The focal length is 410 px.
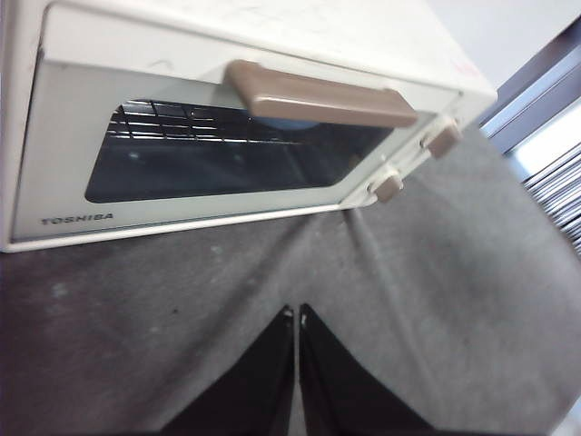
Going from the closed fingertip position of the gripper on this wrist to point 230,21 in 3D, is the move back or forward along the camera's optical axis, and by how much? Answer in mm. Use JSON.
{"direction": "forward", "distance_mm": 48}

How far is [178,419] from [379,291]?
0.400 m

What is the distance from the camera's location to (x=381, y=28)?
28.8 centimetres

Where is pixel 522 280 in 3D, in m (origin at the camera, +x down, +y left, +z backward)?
(0.096, -0.352, -0.649)

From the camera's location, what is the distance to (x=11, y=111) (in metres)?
0.169

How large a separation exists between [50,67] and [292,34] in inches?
4.31

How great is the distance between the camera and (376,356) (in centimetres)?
39.6

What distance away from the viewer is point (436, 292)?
1.668 feet

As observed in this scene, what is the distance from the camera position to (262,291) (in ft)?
1.201

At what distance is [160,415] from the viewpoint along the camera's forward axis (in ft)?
0.879

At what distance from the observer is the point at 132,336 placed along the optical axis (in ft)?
0.936

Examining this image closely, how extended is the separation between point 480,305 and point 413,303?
13.3 cm

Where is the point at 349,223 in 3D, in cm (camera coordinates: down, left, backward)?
(0.6, -6.3, -48.9)

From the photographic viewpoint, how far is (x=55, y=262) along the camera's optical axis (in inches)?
11.19

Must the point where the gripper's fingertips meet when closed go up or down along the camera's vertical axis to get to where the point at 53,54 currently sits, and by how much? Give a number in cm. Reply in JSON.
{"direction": "up", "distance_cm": 8.8}

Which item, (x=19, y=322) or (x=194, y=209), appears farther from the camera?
(x=194, y=209)

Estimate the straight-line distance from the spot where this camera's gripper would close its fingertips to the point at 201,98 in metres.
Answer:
0.126

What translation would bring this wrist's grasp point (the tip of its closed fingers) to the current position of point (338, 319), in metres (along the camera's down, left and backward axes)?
(0.070, -0.039, -0.263)

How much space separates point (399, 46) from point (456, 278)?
0.358m

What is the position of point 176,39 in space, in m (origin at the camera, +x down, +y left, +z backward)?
(-0.074, 0.050, -0.171)

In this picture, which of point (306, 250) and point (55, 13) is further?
point (306, 250)

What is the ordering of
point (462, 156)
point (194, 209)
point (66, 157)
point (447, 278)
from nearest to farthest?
point (66, 157), point (194, 209), point (447, 278), point (462, 156)

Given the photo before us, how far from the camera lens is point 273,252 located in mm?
399

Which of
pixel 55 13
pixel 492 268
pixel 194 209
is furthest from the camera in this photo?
pixel 492 268

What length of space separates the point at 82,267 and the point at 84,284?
0.013 metres

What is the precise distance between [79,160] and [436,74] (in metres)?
0.237

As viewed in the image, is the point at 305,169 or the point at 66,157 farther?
the point at 305,169
